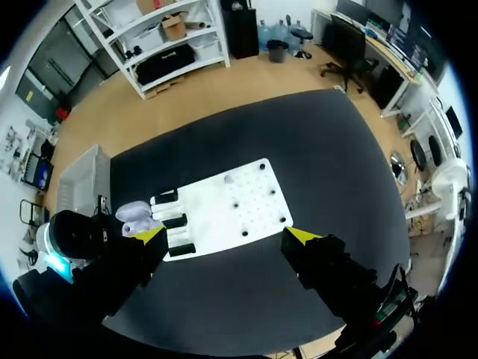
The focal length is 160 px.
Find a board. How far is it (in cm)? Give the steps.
Location: (246, 198)
Opposite edges: (206, 178), (231, 248)
Size in the image = √((231 - 206)² + (248 - 178)²) = 74 px
Real size ≈ 16.0 cm
Distance from the camera = focal length × real size / size in the image = 160 × 16.0 / 74 = 34.6 cm
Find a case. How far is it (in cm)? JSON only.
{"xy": [134, 217], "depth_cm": 15.1}
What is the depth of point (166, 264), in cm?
30.2
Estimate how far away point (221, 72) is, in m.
1.609
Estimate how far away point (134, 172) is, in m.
0.399
